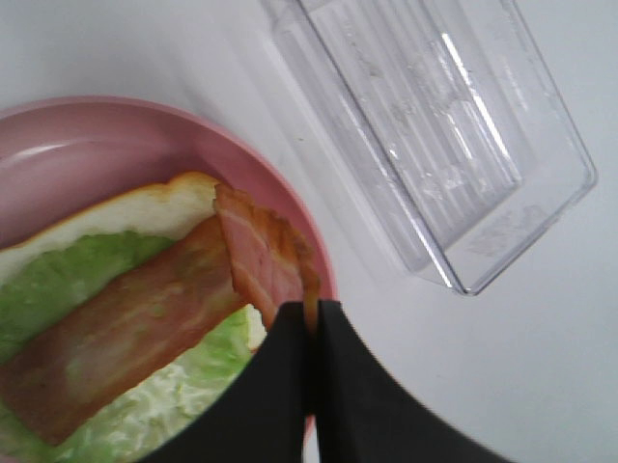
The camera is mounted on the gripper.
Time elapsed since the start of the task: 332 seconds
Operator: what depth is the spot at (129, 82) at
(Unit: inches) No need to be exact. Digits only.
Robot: 10
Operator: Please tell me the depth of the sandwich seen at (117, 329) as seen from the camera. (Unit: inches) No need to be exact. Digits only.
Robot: 8
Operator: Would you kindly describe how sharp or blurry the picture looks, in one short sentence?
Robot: The picture looks somewhat soft and slightly blurry.
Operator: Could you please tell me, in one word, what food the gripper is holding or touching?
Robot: Bacon
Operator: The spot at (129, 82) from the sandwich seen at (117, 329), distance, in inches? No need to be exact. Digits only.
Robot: 5
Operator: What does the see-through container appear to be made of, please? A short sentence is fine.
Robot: It appears to be made of clear plastic.
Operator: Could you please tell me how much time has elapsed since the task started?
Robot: 332 seconds
